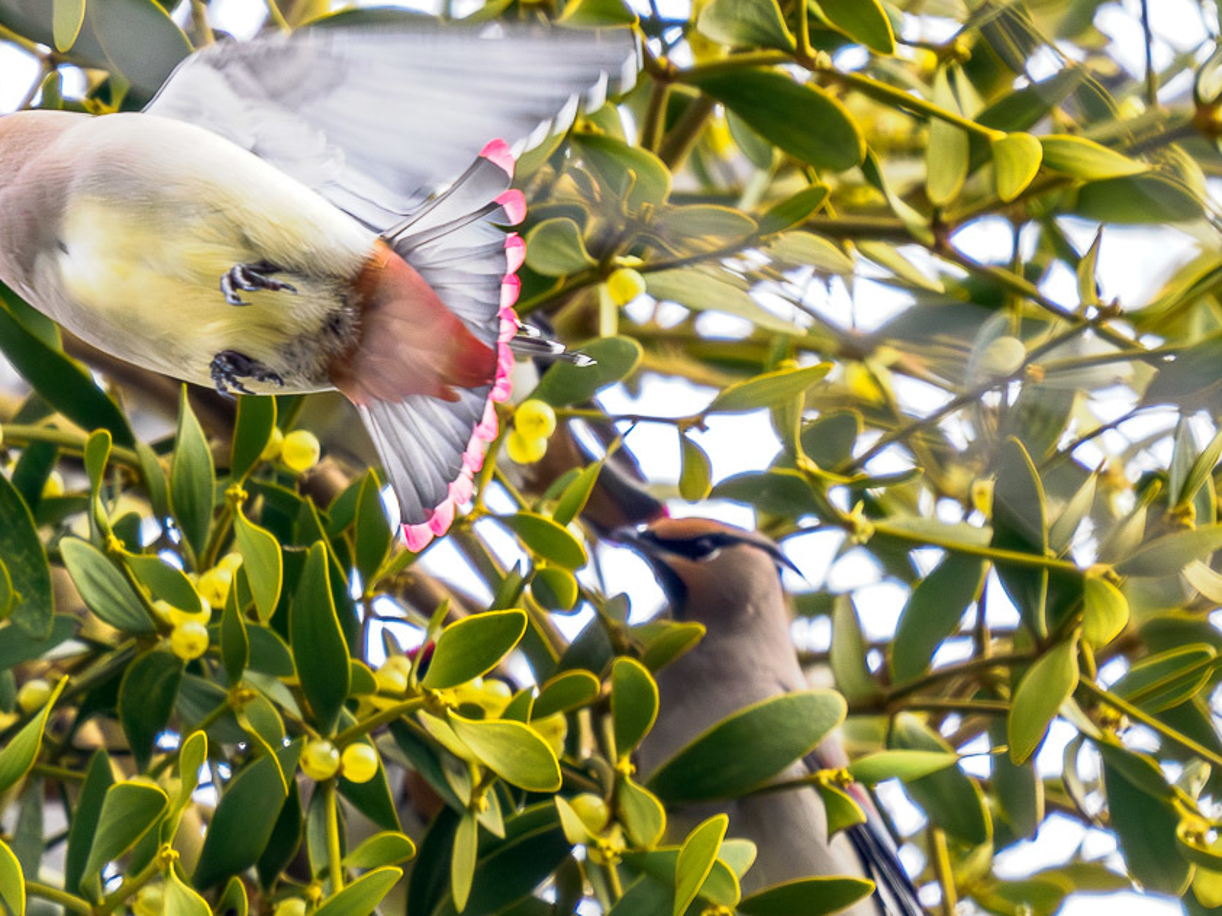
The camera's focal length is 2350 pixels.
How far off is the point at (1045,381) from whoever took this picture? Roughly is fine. 58 centimetres
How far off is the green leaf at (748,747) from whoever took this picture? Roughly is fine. 59 centimetres
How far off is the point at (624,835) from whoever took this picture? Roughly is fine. 59 centimetres
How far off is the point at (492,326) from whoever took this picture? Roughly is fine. 50 centimetres
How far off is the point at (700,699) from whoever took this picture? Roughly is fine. 83 centimetres
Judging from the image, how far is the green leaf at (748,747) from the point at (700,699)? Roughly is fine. 24 centimetres
